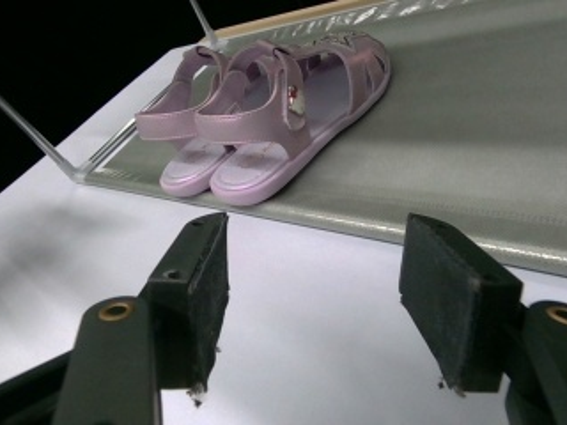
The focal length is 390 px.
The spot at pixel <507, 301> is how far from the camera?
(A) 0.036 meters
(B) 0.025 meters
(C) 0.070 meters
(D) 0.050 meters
C
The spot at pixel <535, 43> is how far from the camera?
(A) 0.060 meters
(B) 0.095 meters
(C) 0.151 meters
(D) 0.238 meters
D
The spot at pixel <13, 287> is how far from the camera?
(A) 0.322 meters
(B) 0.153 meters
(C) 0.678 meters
A
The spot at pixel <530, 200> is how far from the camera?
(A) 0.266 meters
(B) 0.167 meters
B
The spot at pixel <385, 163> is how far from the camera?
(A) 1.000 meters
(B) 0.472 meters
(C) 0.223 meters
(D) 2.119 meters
C
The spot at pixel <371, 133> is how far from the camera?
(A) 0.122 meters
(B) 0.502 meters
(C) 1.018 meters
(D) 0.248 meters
D
